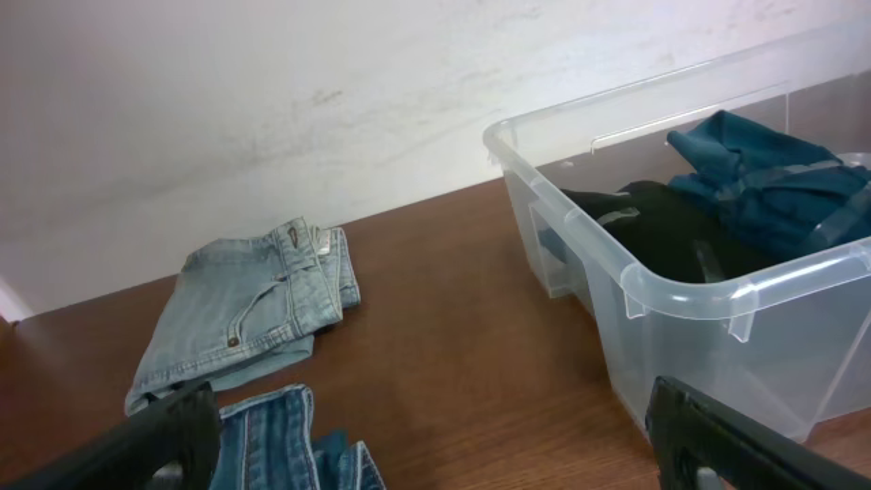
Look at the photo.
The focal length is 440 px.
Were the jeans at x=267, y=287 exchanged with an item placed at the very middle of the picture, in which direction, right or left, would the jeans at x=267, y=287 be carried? right
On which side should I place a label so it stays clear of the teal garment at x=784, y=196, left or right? left
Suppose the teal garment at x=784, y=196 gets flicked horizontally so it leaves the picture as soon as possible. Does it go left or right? right
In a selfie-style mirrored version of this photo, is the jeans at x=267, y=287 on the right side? yes
